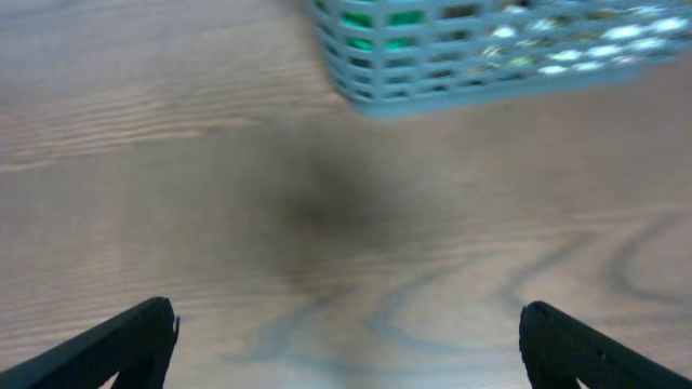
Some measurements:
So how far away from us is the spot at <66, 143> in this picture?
Maybe 36.9 centimetres.
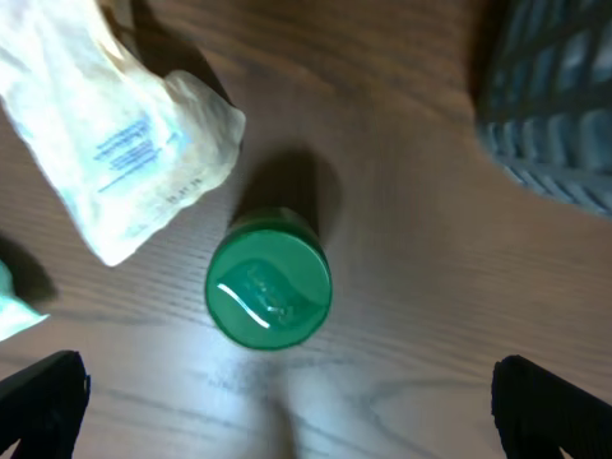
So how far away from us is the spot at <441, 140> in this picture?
Maybe 28.5 centimetres.
